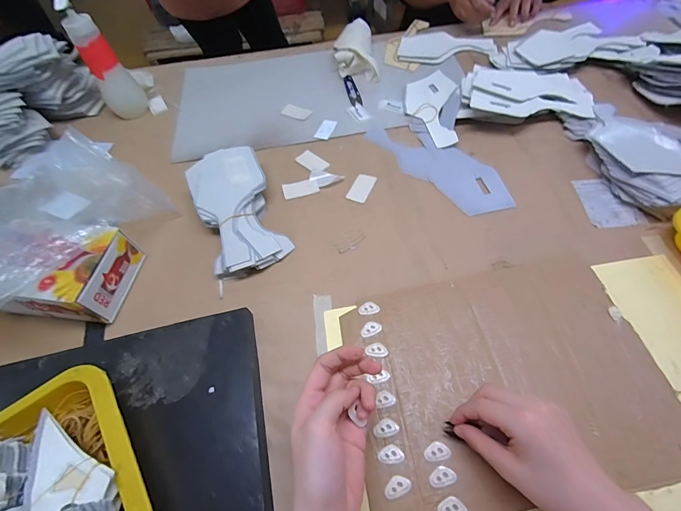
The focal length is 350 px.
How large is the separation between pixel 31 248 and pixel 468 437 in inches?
20.59

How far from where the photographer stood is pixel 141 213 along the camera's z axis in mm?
489

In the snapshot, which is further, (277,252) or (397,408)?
(277,252)

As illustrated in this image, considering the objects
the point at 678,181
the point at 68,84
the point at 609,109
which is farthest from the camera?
the point at 68,84

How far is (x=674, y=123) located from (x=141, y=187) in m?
0.862

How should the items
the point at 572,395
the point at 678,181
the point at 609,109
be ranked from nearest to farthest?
the point at 572,395 < the point at 678,181 < the point at 609,109

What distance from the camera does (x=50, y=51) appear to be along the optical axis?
59.6 cm

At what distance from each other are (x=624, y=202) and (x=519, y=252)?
17.7 centimetres

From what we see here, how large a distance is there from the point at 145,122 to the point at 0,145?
0.220 m

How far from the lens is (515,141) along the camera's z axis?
1.850ft

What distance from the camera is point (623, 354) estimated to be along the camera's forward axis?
375 mm

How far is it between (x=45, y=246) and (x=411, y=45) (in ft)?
2.393

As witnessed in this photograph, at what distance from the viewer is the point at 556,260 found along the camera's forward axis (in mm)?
441

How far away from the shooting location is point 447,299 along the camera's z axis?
0.427m

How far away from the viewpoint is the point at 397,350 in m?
0.405

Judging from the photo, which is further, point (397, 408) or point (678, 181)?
point (678, 181)

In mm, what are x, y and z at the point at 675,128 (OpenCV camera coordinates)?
(533, -202, 538)

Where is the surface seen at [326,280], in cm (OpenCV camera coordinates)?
(-1.7, 3.3, 46.5)

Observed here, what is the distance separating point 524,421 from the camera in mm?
278

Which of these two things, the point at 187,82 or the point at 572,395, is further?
the point at 187,82

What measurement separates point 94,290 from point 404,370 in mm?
377

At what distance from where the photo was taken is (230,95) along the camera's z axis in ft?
2.224

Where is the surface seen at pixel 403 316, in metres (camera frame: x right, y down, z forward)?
(0.077, 0.075, 0.426)
